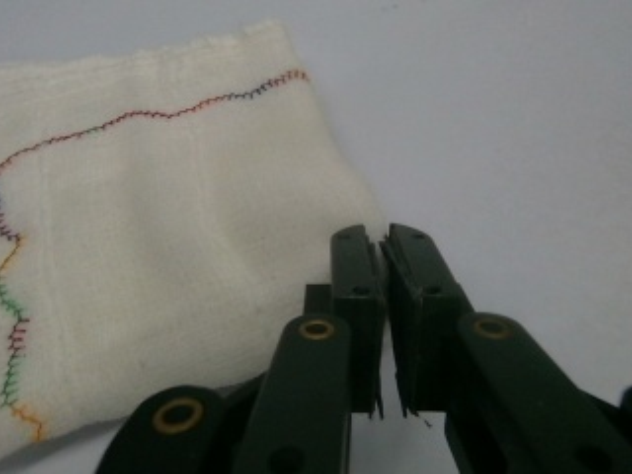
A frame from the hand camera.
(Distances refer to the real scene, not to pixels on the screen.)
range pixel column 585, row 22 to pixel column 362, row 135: 0.133 meters
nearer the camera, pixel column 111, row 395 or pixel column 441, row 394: pixel column 441, row 394
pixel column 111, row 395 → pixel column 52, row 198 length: 0.079 meters
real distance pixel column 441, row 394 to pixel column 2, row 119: 0.186 meters
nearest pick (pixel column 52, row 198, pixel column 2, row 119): pixel column 52, row 198
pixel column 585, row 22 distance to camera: 0.201 meters
